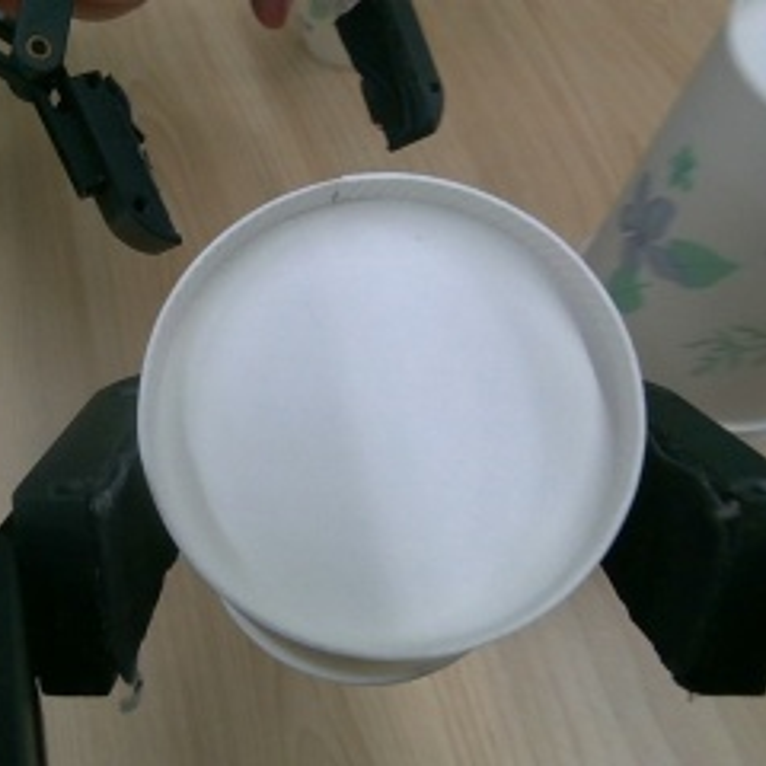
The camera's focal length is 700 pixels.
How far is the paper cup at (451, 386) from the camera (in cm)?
7.4
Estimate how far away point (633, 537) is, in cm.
8.1
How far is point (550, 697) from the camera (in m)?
0.229
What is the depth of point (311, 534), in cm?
7.1
